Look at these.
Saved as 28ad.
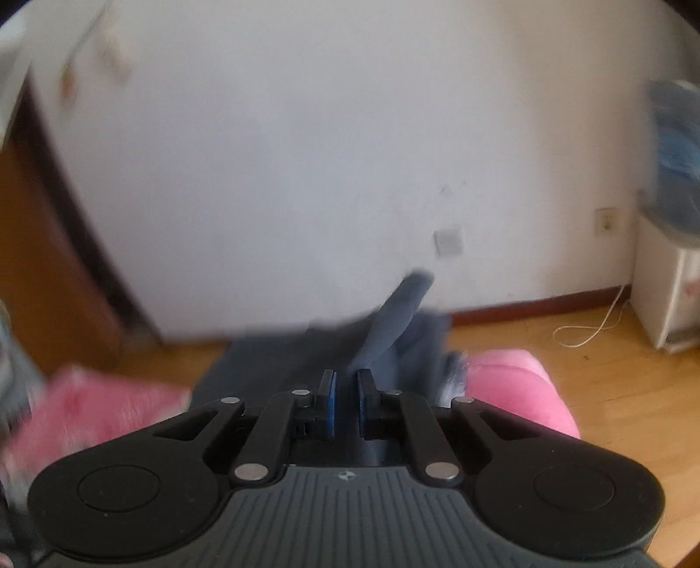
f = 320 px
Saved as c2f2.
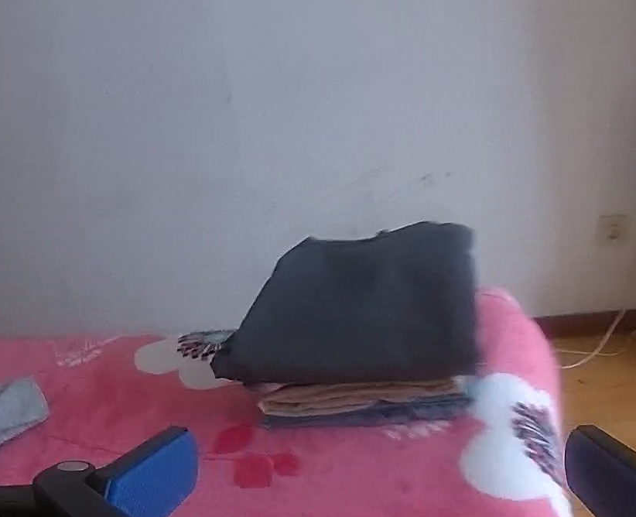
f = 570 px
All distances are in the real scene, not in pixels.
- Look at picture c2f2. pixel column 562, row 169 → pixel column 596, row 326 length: 46.0 cm
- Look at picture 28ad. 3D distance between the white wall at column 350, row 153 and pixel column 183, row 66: 62.6 cm
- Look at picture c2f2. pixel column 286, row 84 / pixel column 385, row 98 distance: 23.4 cm
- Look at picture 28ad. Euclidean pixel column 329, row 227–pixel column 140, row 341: 184.5 cm
